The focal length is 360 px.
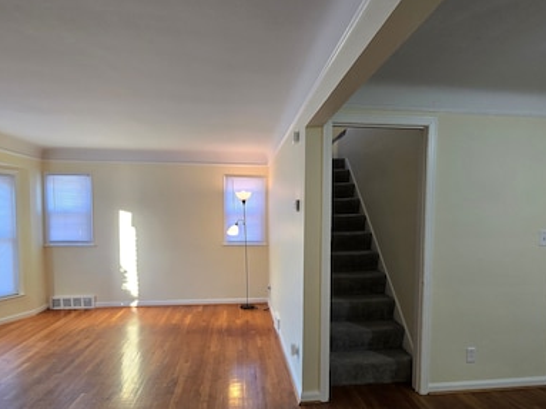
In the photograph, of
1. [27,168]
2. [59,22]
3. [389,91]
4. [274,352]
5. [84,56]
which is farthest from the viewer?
[27,168]

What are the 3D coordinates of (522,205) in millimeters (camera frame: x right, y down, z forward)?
(2033, 27, 2934)

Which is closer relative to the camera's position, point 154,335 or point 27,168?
point 154,335

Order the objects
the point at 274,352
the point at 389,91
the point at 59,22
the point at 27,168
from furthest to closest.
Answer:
the point at 27,168 → the point at 274,352 → the point at 389,91 → the point at 59,22

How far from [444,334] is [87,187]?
206 inches

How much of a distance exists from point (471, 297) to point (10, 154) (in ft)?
18.4

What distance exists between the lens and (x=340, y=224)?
458cm

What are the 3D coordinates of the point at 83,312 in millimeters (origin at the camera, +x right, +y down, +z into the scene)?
(-2770, 1612, 5263)

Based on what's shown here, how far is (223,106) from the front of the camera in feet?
10.9

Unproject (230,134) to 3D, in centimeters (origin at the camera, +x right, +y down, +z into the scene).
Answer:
(-51, -81, 449)

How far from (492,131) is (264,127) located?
2216mm

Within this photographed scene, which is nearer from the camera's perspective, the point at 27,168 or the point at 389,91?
the point at 389,91

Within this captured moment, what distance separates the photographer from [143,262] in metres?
5.68

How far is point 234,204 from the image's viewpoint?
5899mm

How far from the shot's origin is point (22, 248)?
502cm

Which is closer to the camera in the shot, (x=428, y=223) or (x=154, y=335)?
(x=428, y=223)

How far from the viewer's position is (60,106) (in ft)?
11.3

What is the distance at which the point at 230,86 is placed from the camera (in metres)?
2.82

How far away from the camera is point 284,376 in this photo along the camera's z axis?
3099 mm

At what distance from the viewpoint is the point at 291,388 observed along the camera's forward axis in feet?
9.47

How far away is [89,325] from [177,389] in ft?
7.84

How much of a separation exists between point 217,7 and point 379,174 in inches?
111

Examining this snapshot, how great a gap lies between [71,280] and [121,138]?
2.40 meters
